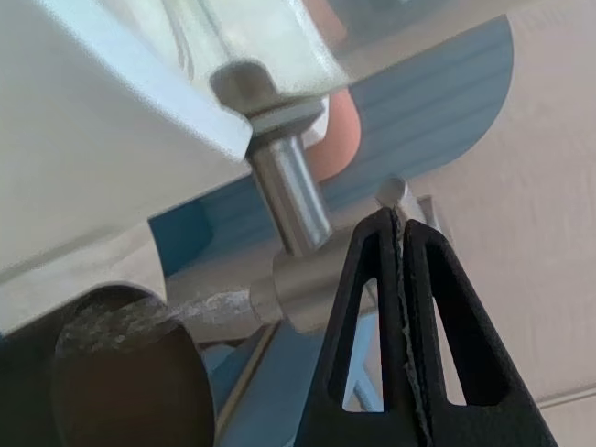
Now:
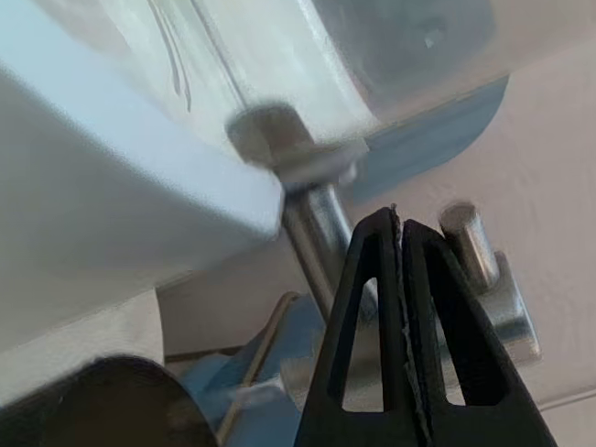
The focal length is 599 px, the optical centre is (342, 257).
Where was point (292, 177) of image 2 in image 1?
[261, 122]
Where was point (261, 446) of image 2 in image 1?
[261, 427]
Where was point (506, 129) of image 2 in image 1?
[508, 131]
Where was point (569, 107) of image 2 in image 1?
[570, 111]
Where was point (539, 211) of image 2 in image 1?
[540, 211]
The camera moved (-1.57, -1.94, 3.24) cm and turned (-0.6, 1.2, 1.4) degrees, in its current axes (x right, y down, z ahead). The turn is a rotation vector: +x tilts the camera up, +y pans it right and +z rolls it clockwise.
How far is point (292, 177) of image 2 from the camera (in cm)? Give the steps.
In image 1: (261, 122)
Lens distortion: small
Corrected for the turn = (261, 122) rotated by (0.6, -1.2, -1.4) degrees = (245, 117)
Shift in y = 117 - 177 = -60 px
Pixels from centre = 117 - 257 = -140 px
Depth = (focal length · move down - pixels from centre · move ahead) / shift = (599 · (-1.94) - (-140) · 3.24) / (-60) = (-1162.06 - (-453.6)) / (-60) = -708.46 / (-60) = 11.8 cm
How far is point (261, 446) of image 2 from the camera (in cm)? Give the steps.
In image 1: (261, 427)
Lens distortion: small
Corrected for the turn = (261, 427) rotated by (0.6, -1.2, -1.4) degrees = (253, 423)
Shift in y = 423 - 446 = -23 px
Pixels from centre = 423 - 257 = 166 px
Depth = (focal length · move down - pixels from centre · move ahead) / shift = (599 · (-1.94) - 166 · 3.24) / (-23) = (-1162.06 - 537.84) / (-23) = -1699.9 / (-23) = 73.9 cm
